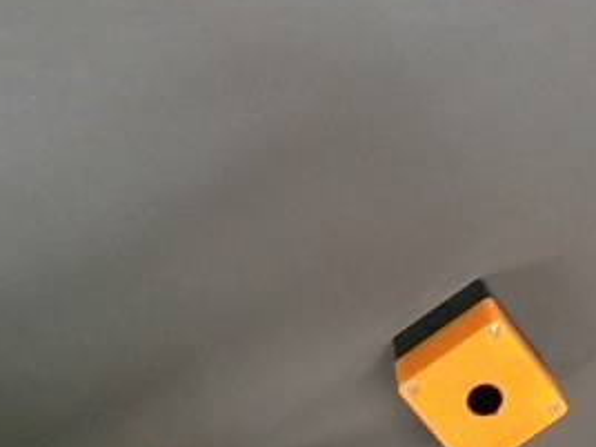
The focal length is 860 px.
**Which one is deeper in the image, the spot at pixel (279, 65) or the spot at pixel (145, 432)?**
Probably the spot at pixel (145, 432).

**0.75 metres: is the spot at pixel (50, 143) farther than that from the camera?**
no

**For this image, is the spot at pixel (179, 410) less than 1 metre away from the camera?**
yes

